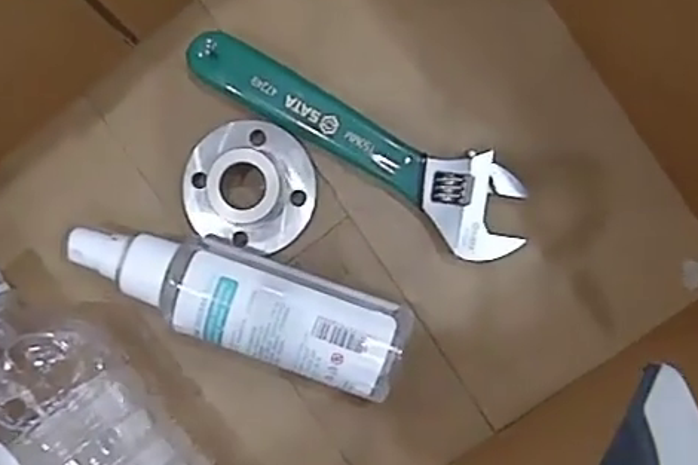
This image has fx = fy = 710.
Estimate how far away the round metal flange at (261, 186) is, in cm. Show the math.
True size ~ 5.8 cm
Edge pixels: (186, 163), (318, 205)
Size in pixels = sqrt((318 - 186)**2 + (205 - 163)**2) = 139 px
Distance from the camera = focal length * true size / size in pixels = 710 * 5.8 / 139 = 29.6 cm
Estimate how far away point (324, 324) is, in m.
0.268
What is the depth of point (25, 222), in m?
0.315
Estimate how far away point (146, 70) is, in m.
0.302
